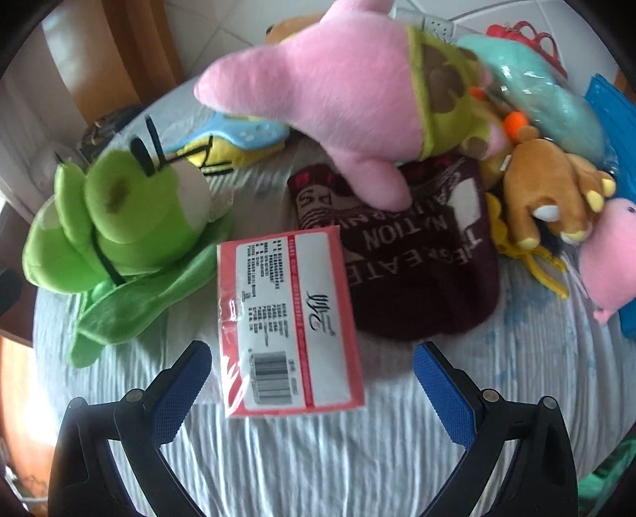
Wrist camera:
> how far away is point (521, 239) from the camera in this shot
[metres]
0.180
> what is distance of point (106, 330) to the camera
[metres]
0.142
> What is the direct line distance between point (382, 403) and point (361, 426) (metres)?
0.023
> Out of point (427, 149) and point (261, 185), which one is the farther away?
point (261, 185)
